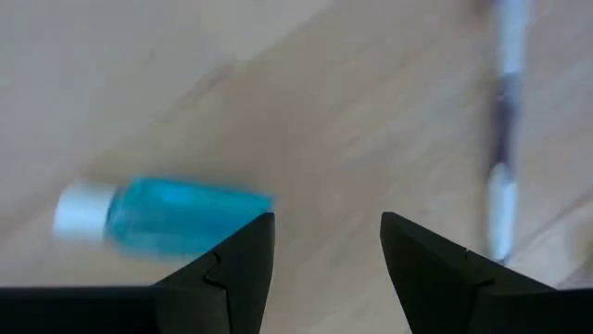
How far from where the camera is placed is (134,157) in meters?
0.143

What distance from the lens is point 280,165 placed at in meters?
0.156

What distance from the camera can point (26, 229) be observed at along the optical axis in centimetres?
13.9

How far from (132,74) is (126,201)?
0.058 meters

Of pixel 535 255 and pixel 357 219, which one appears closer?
pixel 357 219

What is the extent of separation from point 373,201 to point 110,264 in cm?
14.2

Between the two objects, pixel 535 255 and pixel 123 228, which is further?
pixel 535 255

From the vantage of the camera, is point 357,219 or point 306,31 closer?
point 306,31

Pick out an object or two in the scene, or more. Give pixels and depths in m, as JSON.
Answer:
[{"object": "toothbrush", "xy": [502, 139], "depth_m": 0.178}]

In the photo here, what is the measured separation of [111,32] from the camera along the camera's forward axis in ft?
0.429

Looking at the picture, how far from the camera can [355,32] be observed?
0.151 meters

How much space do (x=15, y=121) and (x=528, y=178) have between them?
27.6 cm

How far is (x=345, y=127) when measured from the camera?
0.159 m

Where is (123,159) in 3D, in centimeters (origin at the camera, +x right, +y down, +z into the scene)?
(-8.3, -0.5, 14.2)

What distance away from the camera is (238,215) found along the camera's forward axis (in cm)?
14.4

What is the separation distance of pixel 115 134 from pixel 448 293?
0.146 metres

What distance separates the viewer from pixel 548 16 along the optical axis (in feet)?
0.552

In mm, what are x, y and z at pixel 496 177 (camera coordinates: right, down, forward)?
(121, 5, 183)
